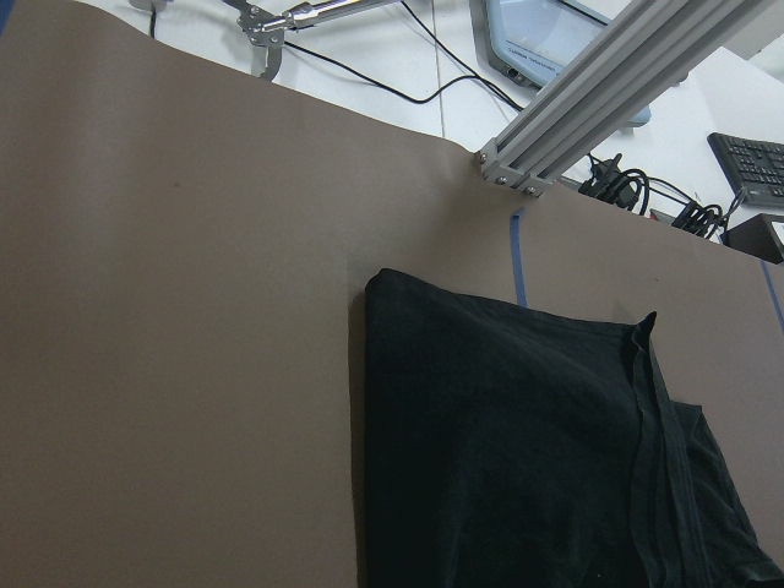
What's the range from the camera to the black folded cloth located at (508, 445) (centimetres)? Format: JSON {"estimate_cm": 40.1}
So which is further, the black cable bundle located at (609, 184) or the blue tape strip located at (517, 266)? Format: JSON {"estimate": "black cable bundle"}
